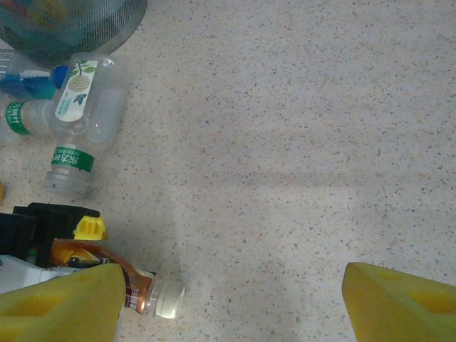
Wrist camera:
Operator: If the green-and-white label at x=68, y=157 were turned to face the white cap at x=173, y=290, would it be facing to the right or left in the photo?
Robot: Right
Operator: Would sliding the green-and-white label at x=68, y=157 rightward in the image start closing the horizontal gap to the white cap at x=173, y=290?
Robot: Yes
